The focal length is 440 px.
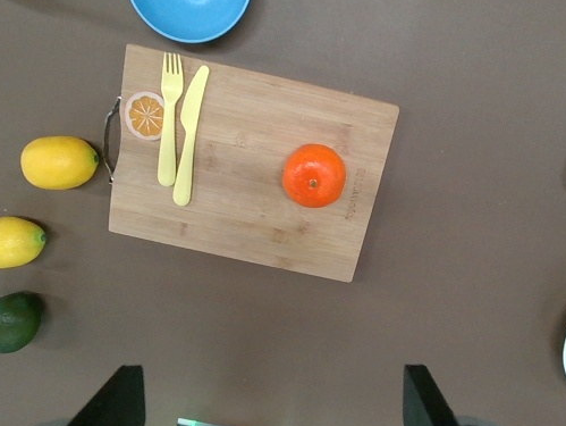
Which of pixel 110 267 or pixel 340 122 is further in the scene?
pixel 110 267

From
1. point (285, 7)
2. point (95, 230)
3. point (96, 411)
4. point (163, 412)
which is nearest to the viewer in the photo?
point (96, 411)

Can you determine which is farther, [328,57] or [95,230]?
[95,230]

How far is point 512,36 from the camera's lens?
49.5 centimetres

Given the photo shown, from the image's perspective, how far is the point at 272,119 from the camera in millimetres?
529

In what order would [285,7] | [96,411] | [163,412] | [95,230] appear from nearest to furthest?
1. [96,411]
2. [285,7]
3. [95,230]
4. [163,412]

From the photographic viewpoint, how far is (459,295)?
0.596 metres

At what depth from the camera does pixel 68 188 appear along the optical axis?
543 millimetres

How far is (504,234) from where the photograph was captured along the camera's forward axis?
56.8 centimetres

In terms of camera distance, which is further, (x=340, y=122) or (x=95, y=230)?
(x=95, y=230)

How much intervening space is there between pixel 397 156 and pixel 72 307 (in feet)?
1.617

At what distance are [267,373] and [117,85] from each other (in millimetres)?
441

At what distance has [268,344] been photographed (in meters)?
0.634

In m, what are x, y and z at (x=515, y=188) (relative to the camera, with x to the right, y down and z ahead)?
(0.299, -0.032, 0.548)

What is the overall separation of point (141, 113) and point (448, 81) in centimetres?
37.0

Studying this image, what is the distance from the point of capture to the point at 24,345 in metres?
0.605

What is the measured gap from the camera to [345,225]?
563mm

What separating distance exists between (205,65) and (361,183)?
0.233 metres

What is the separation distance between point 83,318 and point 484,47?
0.638m

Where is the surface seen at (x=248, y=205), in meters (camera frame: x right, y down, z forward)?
(-0.043, -0.010, 0.563)

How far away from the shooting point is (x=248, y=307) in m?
0.617

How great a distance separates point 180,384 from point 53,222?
11.59 inches

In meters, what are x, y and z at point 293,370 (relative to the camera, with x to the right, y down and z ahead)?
(0.016, 0.231, 0.645)
